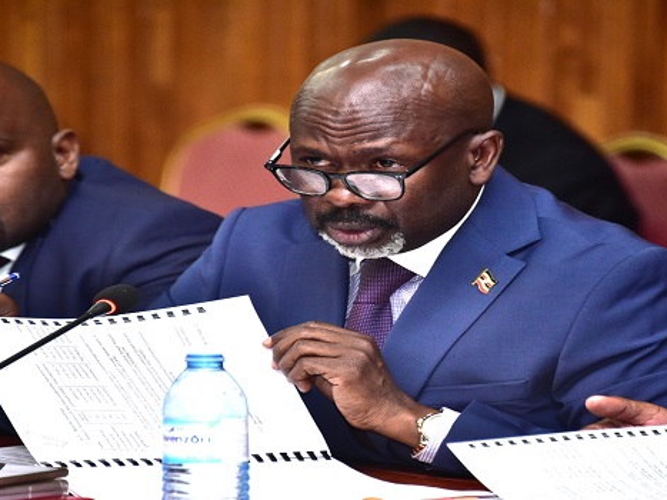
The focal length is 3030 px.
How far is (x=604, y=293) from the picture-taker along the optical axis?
4.64 m

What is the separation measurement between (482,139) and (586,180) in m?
4.54

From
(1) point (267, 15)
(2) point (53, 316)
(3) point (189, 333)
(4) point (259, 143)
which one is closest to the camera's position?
(3) point (189, 333)

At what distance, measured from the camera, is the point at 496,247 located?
4.92 meters

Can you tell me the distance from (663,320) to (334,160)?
603 mm

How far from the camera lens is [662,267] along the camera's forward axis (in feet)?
15.4

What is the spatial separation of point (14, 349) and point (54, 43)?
8183 millimetres

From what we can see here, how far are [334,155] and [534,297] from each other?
1.29 feet

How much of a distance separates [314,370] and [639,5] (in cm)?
667

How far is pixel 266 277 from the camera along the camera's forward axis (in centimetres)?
535

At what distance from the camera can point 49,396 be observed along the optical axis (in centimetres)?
476

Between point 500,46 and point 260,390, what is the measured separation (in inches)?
270

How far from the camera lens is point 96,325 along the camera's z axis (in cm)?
460

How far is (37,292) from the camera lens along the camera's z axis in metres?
6.05

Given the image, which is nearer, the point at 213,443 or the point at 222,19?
the point at 213,443

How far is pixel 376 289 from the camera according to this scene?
5.06 m

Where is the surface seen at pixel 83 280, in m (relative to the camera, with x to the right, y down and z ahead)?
(-0.50, 0.06, 6.04)

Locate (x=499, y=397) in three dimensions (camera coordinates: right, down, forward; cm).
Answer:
(26, 23, 469)

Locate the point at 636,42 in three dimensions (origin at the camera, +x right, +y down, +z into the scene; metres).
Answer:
(1.09, -0.75, 10.91)

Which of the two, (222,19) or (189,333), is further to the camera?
(222,19)

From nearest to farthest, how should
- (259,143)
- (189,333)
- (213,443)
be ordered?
(213,443), (189,333), (259,143)

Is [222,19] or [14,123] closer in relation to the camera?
[14,123]

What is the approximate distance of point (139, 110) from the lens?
1268cm
